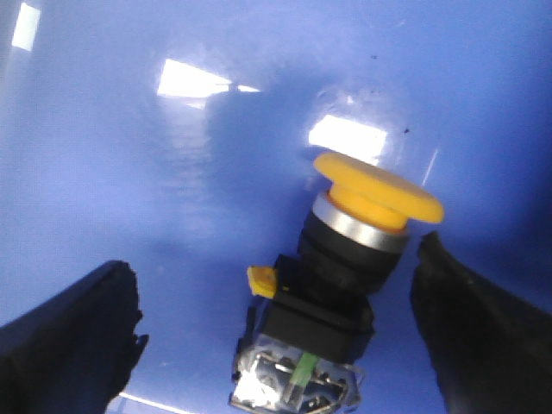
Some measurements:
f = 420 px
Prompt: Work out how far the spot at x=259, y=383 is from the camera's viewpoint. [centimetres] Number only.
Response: 12

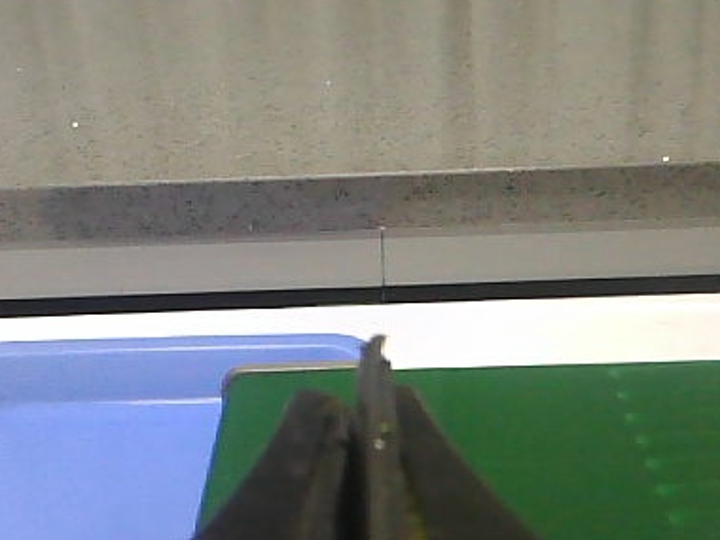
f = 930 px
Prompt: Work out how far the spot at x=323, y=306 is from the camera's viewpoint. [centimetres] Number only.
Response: 63

